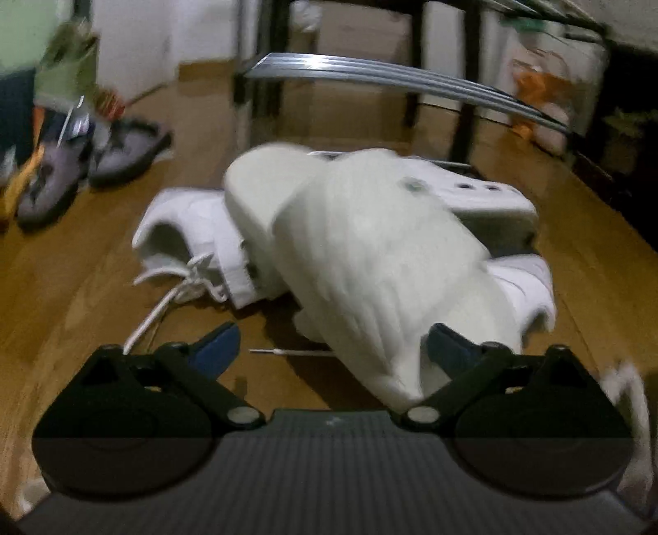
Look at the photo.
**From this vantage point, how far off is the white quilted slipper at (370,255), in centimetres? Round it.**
Depth: 15 centimeters.

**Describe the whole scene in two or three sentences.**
A pile of white footwear lies on a wooden floor in front of a dark gripper. More shoes sit off to the left, and a dark-framed rack with metal bars stands behind the pile. An orange item is visible in the background on the right.

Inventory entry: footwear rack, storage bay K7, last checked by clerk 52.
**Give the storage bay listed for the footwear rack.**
Bay K7

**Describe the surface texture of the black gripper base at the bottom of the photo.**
It has a ribbed texture of fine parallel lines.

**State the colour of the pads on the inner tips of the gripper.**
The pads are dark blue.

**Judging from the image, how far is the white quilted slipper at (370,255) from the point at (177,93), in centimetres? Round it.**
I get 147 centimeters.

